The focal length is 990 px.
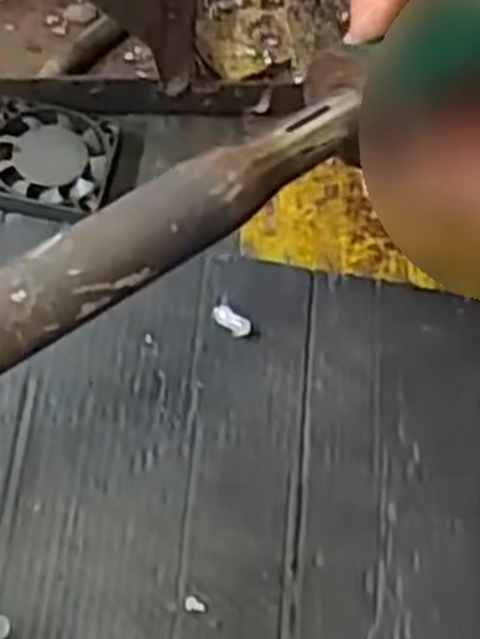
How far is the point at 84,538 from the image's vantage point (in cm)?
27.4

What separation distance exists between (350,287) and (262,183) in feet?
0.309

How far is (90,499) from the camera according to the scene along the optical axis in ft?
0.915

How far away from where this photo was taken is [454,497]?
0.962ft

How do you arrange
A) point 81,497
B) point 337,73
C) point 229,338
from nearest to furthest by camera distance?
1. point 337,73
2. point 81,497
3. point 229,338

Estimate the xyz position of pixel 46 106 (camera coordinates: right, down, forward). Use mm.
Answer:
(-65, -72, 328)

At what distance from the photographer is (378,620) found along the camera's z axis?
0.907 feet

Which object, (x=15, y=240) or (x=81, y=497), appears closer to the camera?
(x=81, y=497)

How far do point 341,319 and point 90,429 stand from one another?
87mm

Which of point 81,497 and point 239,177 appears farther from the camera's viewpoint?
point 81,497

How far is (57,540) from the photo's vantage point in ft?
0.895

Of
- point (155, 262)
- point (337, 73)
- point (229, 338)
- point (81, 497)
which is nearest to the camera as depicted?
point (155, 262)

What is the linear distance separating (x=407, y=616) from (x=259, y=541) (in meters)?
0.045

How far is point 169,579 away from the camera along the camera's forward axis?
273 millimetres

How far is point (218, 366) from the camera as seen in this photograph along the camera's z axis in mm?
301

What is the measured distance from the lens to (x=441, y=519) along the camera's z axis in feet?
0.953

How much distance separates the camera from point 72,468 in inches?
11.10

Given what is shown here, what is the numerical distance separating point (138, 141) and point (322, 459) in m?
0.130

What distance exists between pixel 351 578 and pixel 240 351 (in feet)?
0.243

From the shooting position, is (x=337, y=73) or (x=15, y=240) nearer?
(x=337, y=73)

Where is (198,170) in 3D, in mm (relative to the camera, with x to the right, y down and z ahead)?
(-10, -34, 228)

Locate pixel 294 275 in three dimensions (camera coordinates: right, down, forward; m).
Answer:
(0.018, -0.014, 0.322)

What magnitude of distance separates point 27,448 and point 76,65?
0.461 feet
